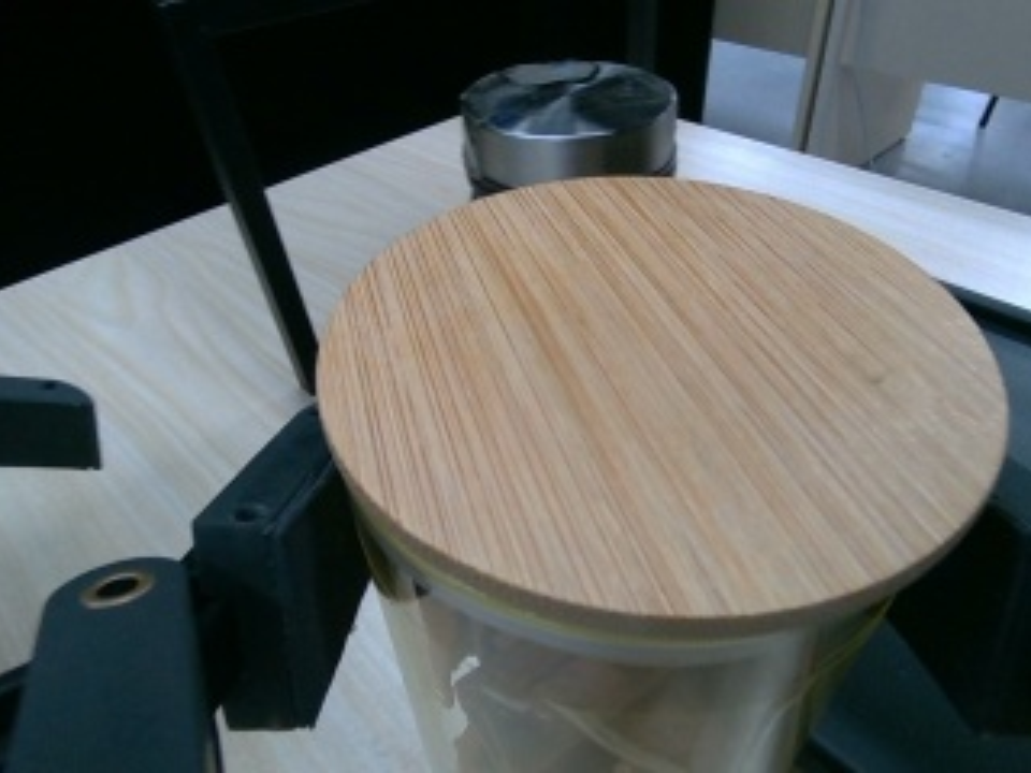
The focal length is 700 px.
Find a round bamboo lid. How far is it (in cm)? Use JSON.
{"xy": [665, 407], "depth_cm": 6.8}
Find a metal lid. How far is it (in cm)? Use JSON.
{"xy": [565, 120], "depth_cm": 16.2}
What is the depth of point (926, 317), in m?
0.077
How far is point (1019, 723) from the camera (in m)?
0.073
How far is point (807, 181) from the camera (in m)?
0.399
